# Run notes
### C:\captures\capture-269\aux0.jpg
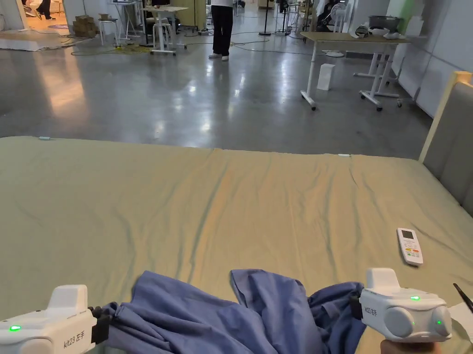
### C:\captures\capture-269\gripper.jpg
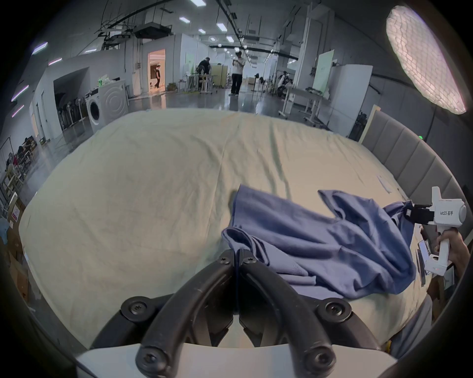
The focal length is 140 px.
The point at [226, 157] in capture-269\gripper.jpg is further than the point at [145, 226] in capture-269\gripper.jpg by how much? Subtracting the depth of the point at [145, 226] in capture-269\gripper.jpg from that of the point at [226, 157] in capture-269\gripper.jpg gives 17.4 cm.
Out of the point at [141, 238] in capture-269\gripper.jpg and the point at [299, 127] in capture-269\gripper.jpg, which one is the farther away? Of the two, the point at [141, 238] in capture-269\gripper.jpg and the point at [299, 127] in capture-269\gripper.jpg, the farther is the point at [299, 127] in capture-269\gripper.jpg.
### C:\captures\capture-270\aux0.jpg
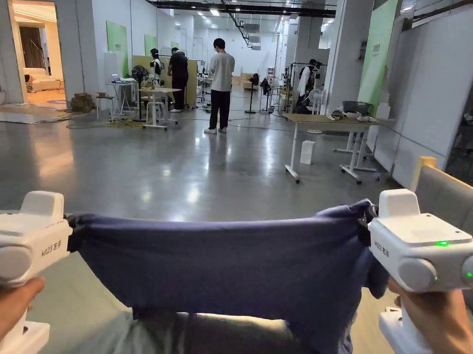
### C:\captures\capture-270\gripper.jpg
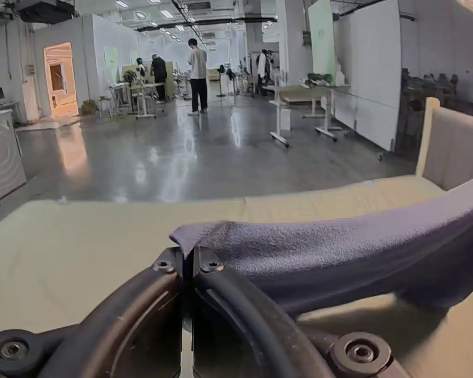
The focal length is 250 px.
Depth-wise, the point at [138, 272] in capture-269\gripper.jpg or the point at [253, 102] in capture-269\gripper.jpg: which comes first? Between the point at [138, 272] in capture-269\gripper.jpg and the point at [253, 102] in capture-269\gripper.jpg, the lens is nearest to the point at [138, 272] in capture-269\gripper.jpg.
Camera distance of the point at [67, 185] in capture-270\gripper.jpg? The scene depth at the point at [67, 185] in capture-270\gripper.jpg is 206.6 cm.
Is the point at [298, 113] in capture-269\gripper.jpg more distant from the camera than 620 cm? no
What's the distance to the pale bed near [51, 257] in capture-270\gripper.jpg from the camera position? The pale bed near [51, 257] in capture-270\gripper.jpg has a depth from the camera of 61.7 cm.
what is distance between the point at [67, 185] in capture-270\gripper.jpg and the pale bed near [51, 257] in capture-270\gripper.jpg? From the point at [67, 185] in capture-270\gripper.jpg to the pale bed near [51, 257] in capture-270\gripper.jpg it is 183.0 cm.
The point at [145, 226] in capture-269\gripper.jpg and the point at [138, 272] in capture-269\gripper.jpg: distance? As the crow flies, the point at [145, 226] in capture-269\gripper.jpg to the point at [138, 272] in capture-269\gripper.jpg is 8.8 cm.
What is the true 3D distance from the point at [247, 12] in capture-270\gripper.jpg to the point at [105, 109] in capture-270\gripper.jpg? The segment joining the point at [247, 12] in capture-270\gripper.jpg and the point at [105, 109] in capture-270\gripper.jpg has a length of 490.2 cm.
